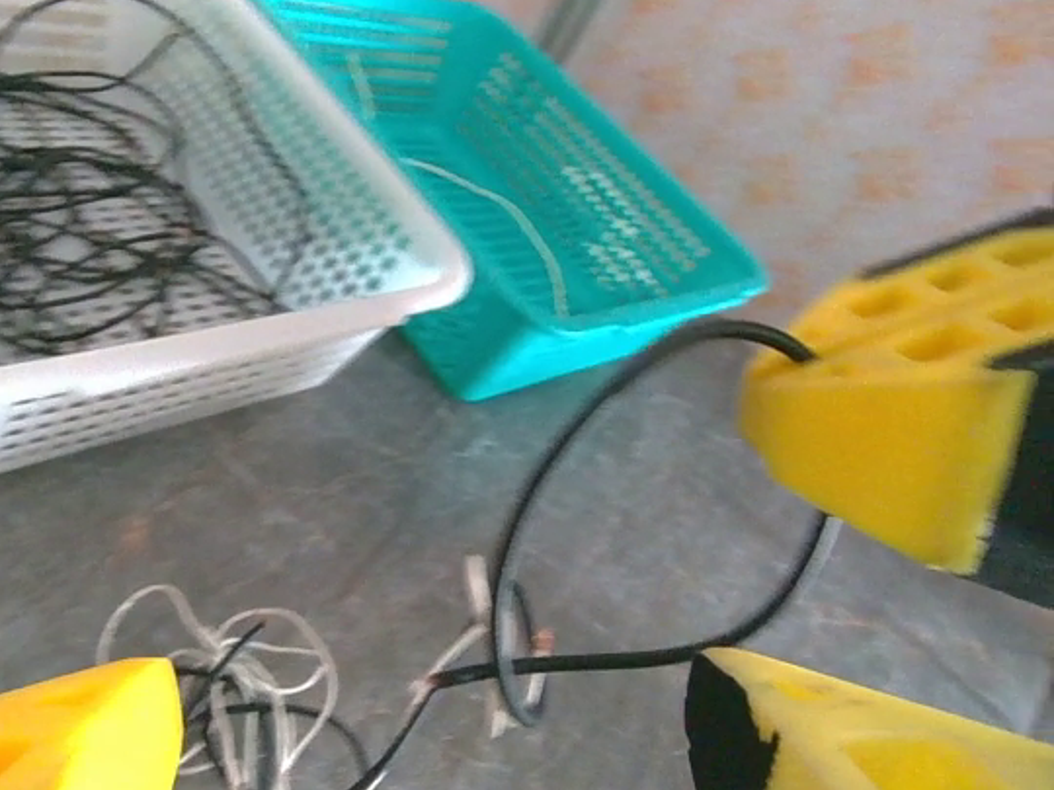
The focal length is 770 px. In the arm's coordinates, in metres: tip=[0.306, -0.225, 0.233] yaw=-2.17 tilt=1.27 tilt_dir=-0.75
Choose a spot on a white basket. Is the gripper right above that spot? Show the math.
White basket: at (383, 262)
Spot straight below the gripper: below the picture
Gap right in the picture ≈ 0.037 m
Gap up in the picture ≈ 0.295 m
Picture right, in the arm's axes = (cos(yaw), sin(yaw)) = (cos(-2.17), sin(-2.17)) = (-0.564, -0.826)
Picture up, in the arm's axes = (-sin(yaw), cos(yaw)) = (0.826, -0.564)
Move = gap right × picture right + gap up × picture up = 0.037 × (-0.564, -0.826) + 0.295 × (0.826, -0.564) = (0.223, -0.197) m
New position = tip + move = (0.306, -0.225) + (0.223, -0.197) = (0.529, -0.422) m
Length of the move = √(0.223² + (-0.197)²) = 0.298 m
Lined up (within 0.02 m)? 0.298 ≥ 0.02, so no
